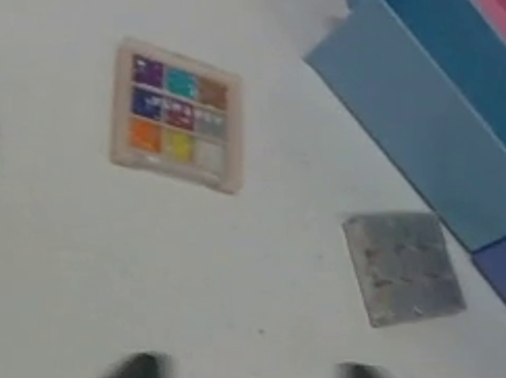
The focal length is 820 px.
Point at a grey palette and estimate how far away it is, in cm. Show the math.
Position in the image: (398, 249)
Opposite edges: (388, 213), (418, 317)
Size in the image = √((418 - 388)² + (317 - 213)²) = 108 px
Physical size ≈ 6.5 cm
Distance from the camera = focal length · physical size / size in the image = 820 · 6.5 / 108 = 49.4 cm
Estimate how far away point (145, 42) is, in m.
0.439
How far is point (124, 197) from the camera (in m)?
0.404
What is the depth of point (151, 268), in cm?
39.9
